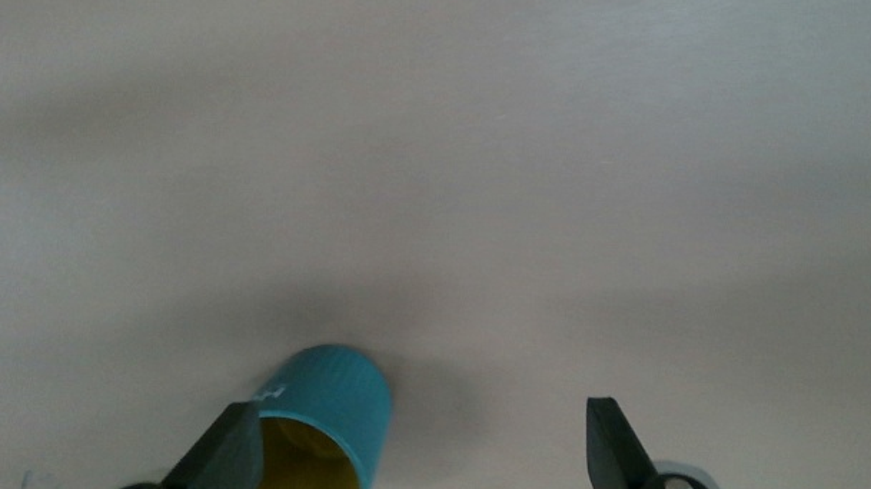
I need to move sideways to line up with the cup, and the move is 0.05 metres left.
